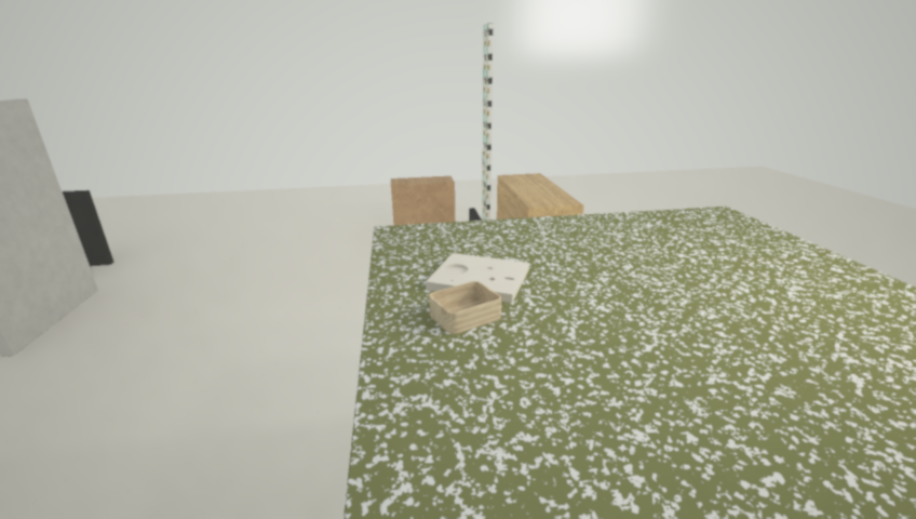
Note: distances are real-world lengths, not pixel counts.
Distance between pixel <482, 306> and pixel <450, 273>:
19 centimeters
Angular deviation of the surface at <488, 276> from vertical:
89 deg
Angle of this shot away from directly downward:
67 deg
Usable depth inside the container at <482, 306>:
3 centimeters
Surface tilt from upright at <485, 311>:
0 deg
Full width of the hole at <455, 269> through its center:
5 centimeters
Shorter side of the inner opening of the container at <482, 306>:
7 centimeters
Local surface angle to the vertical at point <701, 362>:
90 deg
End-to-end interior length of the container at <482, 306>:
9 centimeters
